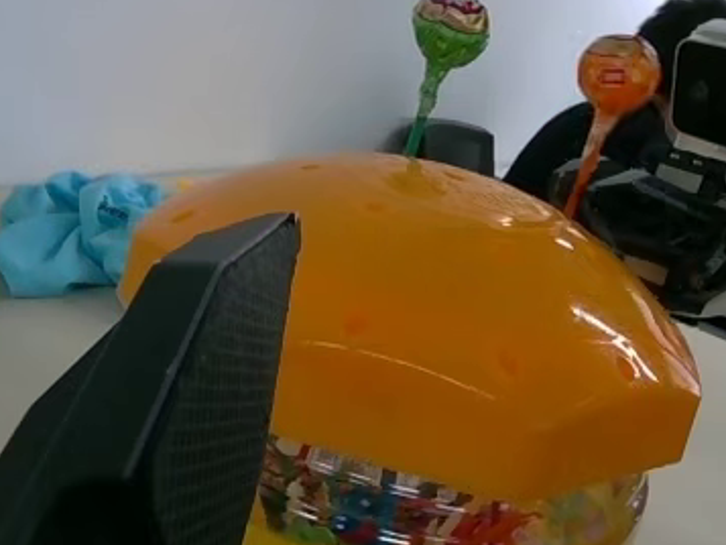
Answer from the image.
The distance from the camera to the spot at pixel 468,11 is 10.2 inches.
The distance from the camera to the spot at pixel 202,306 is 2.9 inches.
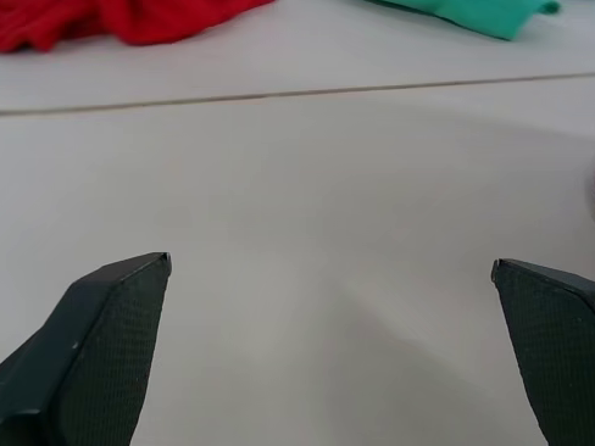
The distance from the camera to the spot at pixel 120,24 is 14.2 inches.
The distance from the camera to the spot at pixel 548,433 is 3.1 inches.
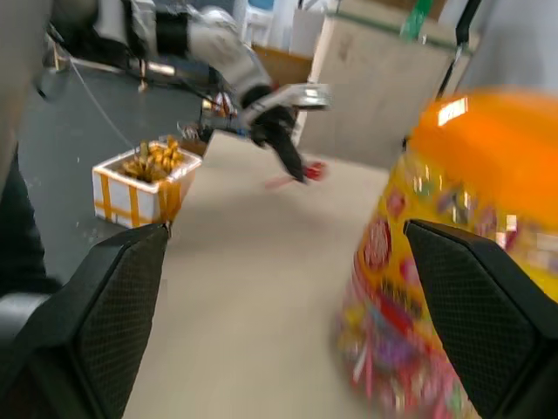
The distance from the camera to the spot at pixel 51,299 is 2.4 inches.
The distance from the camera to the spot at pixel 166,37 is 16.0 inches.
